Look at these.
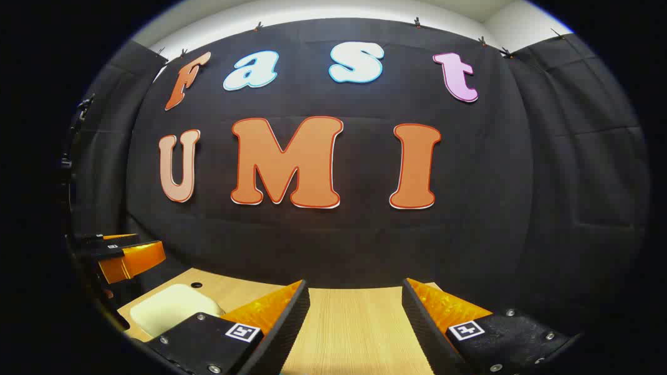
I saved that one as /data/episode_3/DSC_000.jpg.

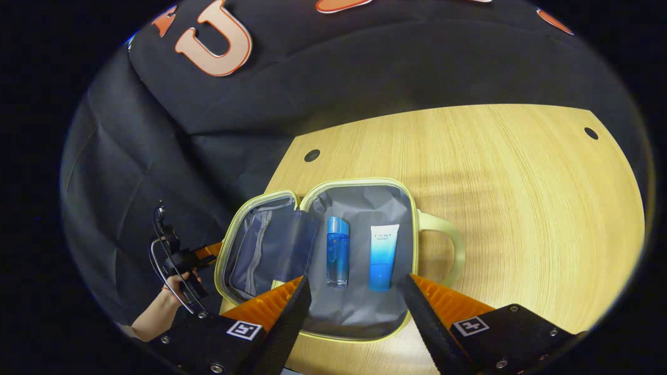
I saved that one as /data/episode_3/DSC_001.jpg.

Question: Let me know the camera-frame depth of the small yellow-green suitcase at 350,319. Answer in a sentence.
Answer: The camera is separated from the small yellow-green suitcase at 350,319 by 25.7 cm.

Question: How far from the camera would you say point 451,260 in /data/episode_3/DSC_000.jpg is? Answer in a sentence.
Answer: The estimated depth of point 451,260 in /data/episode_3/DSC_000.jpg from the camera is 63.5 cm.

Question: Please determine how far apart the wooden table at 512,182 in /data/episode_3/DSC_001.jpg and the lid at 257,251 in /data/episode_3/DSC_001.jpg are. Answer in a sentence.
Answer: The actual distance between the wooden table at 512,182 in /data/episode_3/DSC_001.jpg and the lid at 257,251 in /data/episode_3/DSC_001.jpg is close to 55.8 cm.

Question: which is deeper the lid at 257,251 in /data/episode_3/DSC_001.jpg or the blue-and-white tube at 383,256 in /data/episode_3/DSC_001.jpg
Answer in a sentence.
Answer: Comparing the blue-and-white tube at 383,256 in /data/episode_3/DSC_001.jpg and the lid at 257,251 in /data/episode_3/DSC_001.jpg, the more distant object is the lid.

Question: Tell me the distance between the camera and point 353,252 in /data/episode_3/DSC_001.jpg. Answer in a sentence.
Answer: The camera sees point 353,252 in /data/episode_3/DSC_001.jpg at a depth of 34.0 cm.

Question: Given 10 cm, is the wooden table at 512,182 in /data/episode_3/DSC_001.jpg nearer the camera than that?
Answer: Nope.

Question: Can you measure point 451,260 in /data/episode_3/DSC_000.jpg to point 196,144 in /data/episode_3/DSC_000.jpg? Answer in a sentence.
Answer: A straight line from point 451,260 in /data/episode_3/DSC_000.jpg to point 196,144 in /data/episode_3/DSC_000.jpg would be 109.6 cm long.

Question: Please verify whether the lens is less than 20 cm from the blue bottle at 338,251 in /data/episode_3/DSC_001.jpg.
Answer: Nope.

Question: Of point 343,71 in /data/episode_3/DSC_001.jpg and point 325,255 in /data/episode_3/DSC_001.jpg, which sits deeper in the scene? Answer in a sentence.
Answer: Between point 343,71 in /data/episode_3/DSC_001.jpg and point 325,255 in /data/episode_3/DSC_001.jpg, the greater distance from the camera belongs to point 343,71 in /data/episode_3/DSC_001.jpg.

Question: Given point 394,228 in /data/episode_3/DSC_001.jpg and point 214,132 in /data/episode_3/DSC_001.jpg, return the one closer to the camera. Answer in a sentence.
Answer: Of point 394,228 in /data/episode_3/DSC_001.jpg and point 214,132 in /data/episode_3/DSC_001.jpg, the shallower in depth is point 394,228 in /data/episode_3/DSC_001.jpg.

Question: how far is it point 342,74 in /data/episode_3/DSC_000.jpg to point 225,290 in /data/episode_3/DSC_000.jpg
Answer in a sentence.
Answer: Point 225,290 in /data/episode_3/DSC_000.jpg lies at a distance from point 342,74 in /data/episode_3/DSC_000.jpg of about 97.1 cm.

